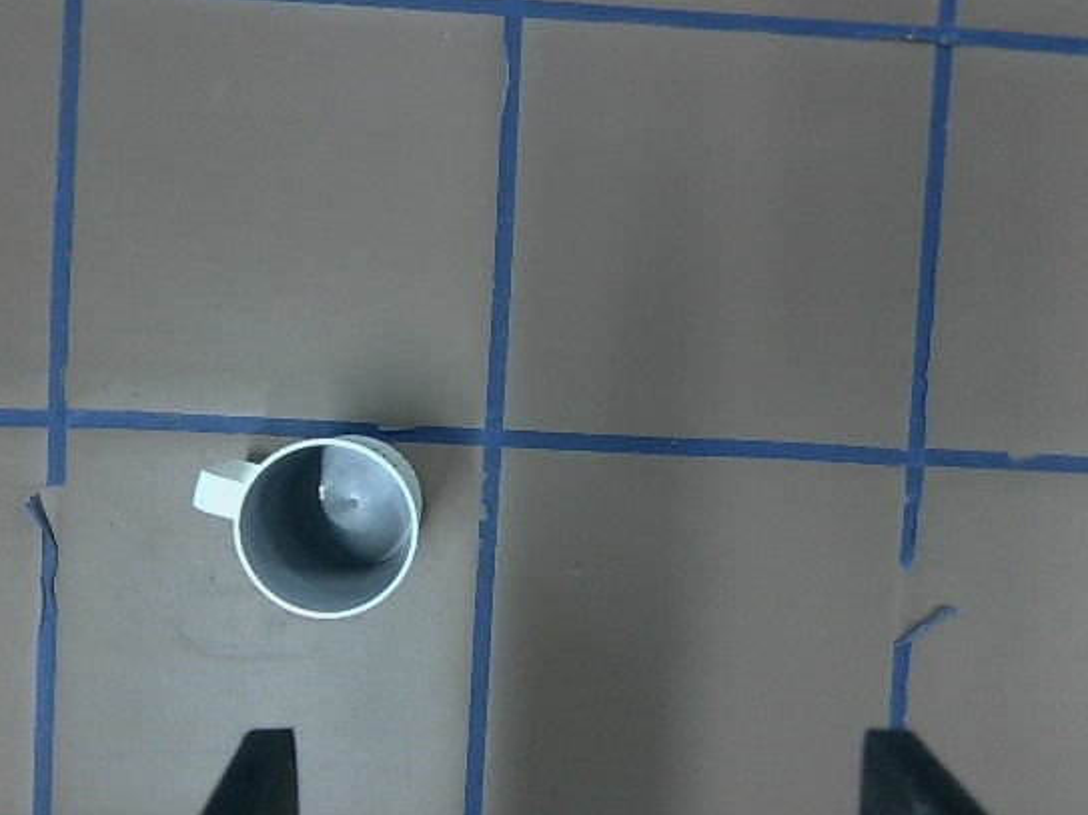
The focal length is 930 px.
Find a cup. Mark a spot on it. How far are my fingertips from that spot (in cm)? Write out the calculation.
Where the fingertips would meet: at (572, 753), depth ≈ 16.0 cm
Cup: at (323, 515), depth ≈ 52.0 cm
Ahead = object depth - fingertip depth = 52.0 - 16.0 = 36.0 cm
Right of the fingertips ≈ -11.1 cm
Down from the fingertips ≈ -0.4 cm
Straight-line distance = √(ahead² + right² + down²) = √(36.0² + (-11.1)² + (-0.4)²) = 37.7 cm
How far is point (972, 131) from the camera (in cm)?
52.3
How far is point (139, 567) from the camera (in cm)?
51.6
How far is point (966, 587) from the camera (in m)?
0.532
